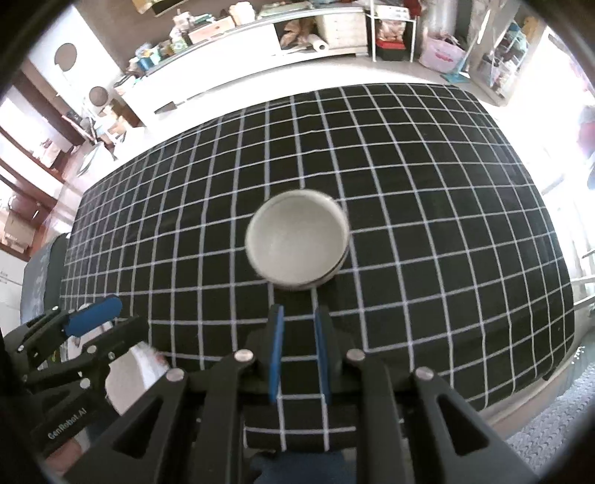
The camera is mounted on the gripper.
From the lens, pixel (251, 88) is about 45 inches away.
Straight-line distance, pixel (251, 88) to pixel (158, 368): 59 inches.
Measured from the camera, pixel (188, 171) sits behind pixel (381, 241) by 4 inches.
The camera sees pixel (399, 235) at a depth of 10 inches.
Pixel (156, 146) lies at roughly 17 inches from the camera.
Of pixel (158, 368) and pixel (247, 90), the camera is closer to pixel (158, 368).
